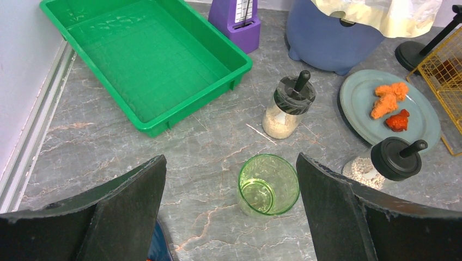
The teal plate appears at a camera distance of 51 cm.
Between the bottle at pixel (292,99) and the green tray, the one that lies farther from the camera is the green tray.
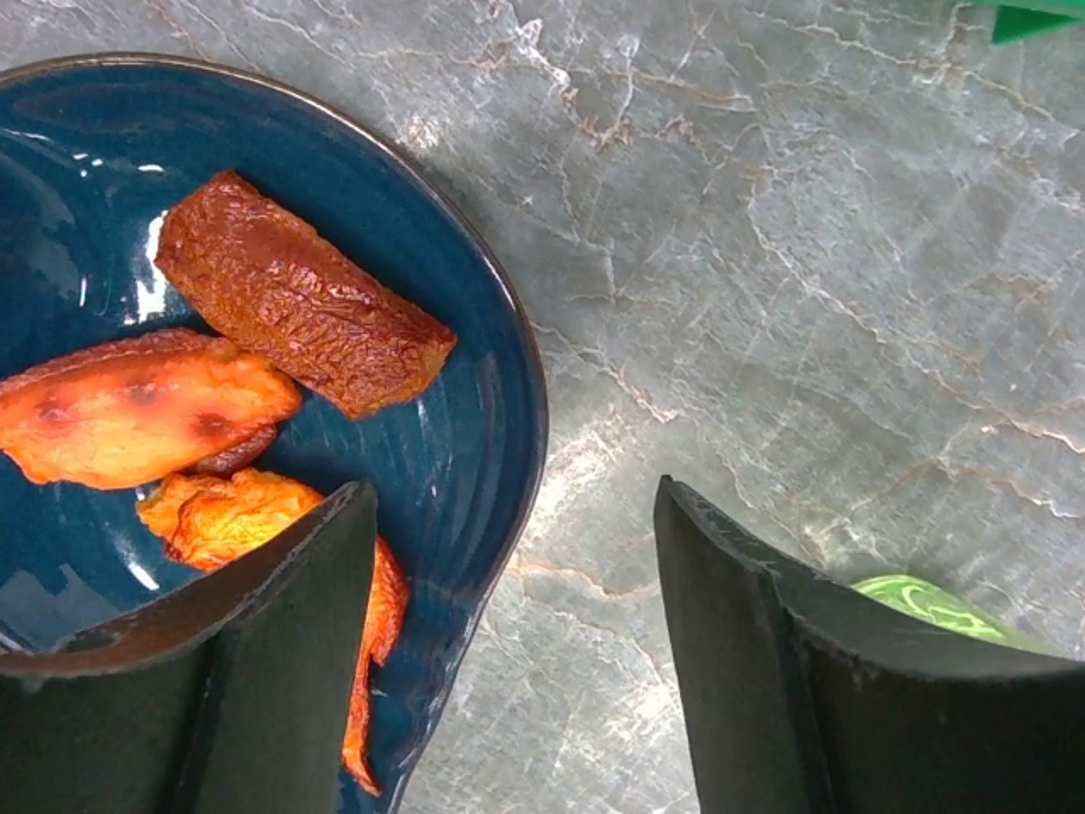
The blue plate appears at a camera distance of 17 cm.
